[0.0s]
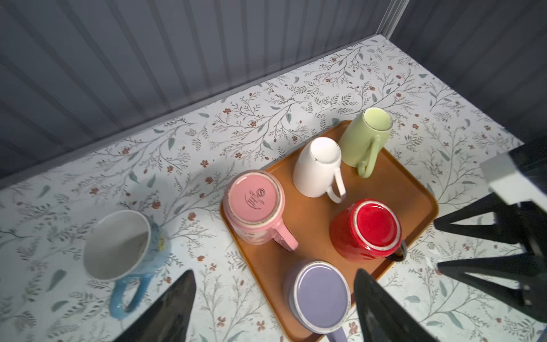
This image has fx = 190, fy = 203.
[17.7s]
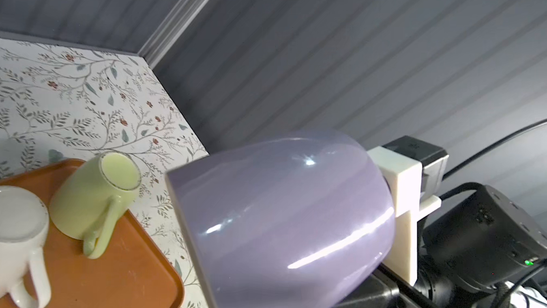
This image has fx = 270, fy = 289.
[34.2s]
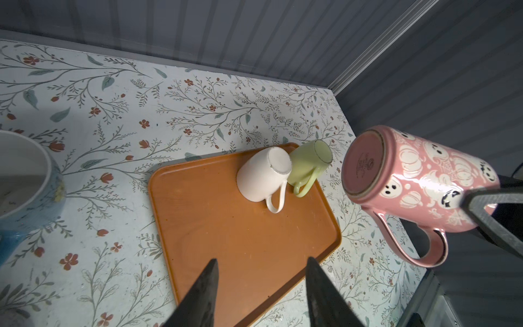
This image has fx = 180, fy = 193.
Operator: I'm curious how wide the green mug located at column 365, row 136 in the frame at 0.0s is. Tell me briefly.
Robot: About 3.0 inches, judging by the image.
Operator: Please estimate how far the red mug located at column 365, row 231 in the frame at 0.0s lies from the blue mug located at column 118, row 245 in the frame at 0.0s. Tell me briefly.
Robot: Roughly 14.7 inches in a straight line.
